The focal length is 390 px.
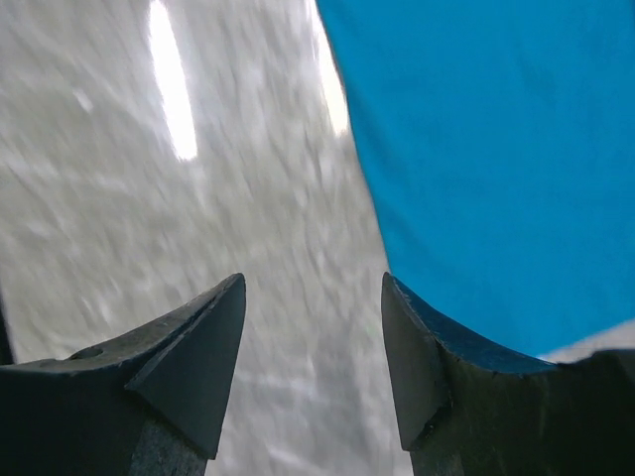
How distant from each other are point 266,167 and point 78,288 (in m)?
0.135

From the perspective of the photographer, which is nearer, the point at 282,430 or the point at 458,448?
the point at 458,448

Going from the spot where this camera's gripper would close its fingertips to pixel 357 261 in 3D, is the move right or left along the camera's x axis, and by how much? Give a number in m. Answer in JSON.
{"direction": "right", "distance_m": 0.025}

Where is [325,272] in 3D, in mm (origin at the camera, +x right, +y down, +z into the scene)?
(0, 22, 241)

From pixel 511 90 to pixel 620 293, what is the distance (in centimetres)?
14.8

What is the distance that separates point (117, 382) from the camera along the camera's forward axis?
0.197 ft

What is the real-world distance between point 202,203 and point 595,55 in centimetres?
26.1

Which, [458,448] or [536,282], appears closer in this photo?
[458,448]

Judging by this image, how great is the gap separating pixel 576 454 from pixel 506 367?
2.6cm

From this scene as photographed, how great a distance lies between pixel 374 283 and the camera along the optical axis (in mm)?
243

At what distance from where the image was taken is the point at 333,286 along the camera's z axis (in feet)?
0.793

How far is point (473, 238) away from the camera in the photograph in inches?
9.58

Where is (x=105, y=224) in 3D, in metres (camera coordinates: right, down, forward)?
(-0.133, -0.007, 0.234)

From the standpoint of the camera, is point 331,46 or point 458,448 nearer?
point 458,448

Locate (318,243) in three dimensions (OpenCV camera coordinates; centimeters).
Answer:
(-0.4, 0.5, 24.0)

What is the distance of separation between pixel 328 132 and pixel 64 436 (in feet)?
0.685

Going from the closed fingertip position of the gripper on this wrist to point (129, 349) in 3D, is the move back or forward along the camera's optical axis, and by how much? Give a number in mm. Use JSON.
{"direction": "back", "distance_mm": 70}

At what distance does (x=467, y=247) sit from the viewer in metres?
0.243

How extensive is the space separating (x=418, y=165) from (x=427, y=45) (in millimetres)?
73

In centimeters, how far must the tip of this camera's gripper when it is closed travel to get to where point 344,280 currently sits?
9.5

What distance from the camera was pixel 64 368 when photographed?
61 millimetres

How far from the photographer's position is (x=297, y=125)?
237 millimetres

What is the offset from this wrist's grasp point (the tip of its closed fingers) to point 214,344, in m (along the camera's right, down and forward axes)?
(-0.026, 0.012, -0.040)

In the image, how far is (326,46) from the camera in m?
0.235

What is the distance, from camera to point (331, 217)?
0.240m
